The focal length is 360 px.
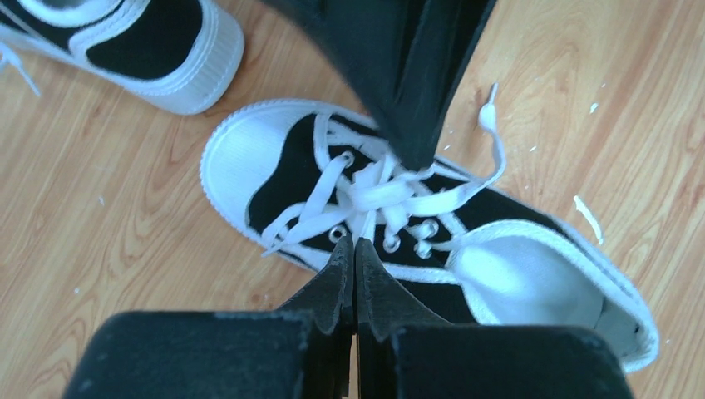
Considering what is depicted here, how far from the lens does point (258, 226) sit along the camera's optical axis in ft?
0.650

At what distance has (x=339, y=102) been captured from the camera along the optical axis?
0.786 feet

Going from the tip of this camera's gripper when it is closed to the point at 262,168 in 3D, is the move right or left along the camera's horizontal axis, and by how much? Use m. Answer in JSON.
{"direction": "left", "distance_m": 0.053}

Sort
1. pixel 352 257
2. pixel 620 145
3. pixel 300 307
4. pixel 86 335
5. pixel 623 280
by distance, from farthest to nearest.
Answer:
pixel 86 335 > pixel 620 145 > pixel 623 280 > pixel 352 257 > pixel 300 307

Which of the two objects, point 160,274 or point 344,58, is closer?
point 344,58

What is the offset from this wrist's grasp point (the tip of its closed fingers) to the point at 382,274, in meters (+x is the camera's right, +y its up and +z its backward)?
(0.008, -0.003, 0.046)

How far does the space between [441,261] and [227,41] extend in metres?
0.178

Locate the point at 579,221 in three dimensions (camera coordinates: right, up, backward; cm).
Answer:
(13.9, -1.2, -22.5)

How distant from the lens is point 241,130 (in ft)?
0.664

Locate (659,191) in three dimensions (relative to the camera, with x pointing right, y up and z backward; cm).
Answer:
(18.8, 0.7, -22.2)

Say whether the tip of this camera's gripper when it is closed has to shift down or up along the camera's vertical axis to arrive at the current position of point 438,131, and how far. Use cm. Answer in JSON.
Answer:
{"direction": "up", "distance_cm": 4.8}

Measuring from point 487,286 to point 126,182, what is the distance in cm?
24.4

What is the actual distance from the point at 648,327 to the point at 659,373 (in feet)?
0.395

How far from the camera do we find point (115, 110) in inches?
9.91

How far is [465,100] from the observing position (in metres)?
0.234

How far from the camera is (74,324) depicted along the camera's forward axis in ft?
0.810

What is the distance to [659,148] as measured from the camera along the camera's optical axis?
0.223m

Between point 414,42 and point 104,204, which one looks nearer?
point 414,42

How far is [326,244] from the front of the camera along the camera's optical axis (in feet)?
0.600

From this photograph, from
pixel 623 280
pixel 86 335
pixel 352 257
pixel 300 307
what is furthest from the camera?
pixel 86 335

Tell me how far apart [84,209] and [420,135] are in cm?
24.3

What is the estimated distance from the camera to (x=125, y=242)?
0.810 ft

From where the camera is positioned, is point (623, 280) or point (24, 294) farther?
point (24, 294)

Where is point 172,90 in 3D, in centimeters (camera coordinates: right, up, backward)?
(-10.9, 6.6, -20.8)

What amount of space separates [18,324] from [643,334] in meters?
0.368

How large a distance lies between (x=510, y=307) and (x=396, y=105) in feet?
0.397

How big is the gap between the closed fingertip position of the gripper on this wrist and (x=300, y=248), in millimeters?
49
